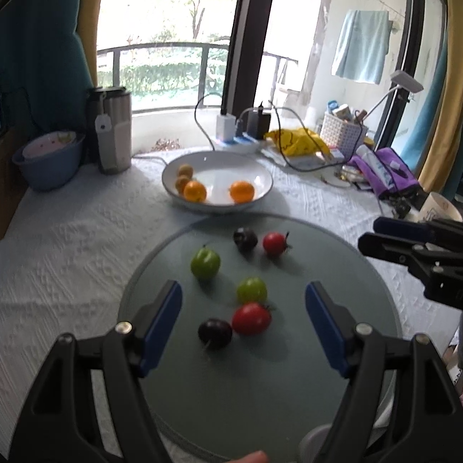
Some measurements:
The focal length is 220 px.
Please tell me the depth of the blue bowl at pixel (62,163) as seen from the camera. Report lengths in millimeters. 269 mm
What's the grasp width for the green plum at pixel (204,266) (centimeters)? 2.8 cm
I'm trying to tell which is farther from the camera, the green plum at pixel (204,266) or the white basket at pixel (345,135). the white basket
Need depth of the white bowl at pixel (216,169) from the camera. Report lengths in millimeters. 394 mm
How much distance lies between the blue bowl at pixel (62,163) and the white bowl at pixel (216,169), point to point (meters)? 0.293 m
